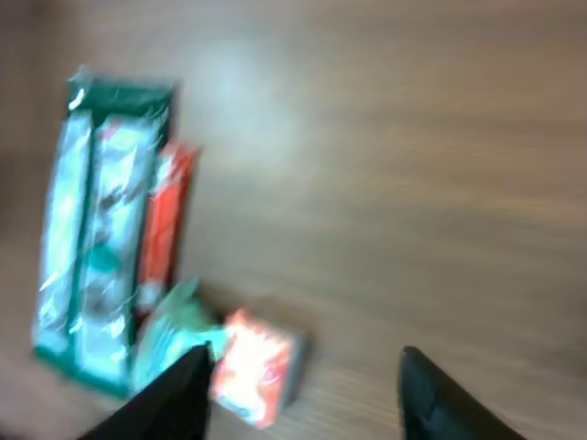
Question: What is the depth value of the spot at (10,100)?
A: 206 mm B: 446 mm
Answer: B: 446 mm

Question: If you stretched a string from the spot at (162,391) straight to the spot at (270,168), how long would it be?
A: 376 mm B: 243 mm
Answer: B: 243 mm

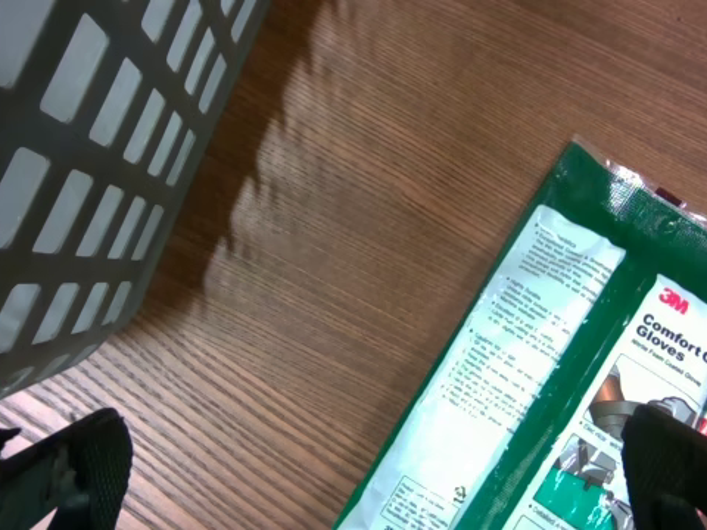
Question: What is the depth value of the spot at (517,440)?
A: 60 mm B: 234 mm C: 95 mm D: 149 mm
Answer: B: 234 mm

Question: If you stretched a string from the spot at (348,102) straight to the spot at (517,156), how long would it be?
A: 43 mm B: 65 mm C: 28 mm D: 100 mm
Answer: D: 100 mm

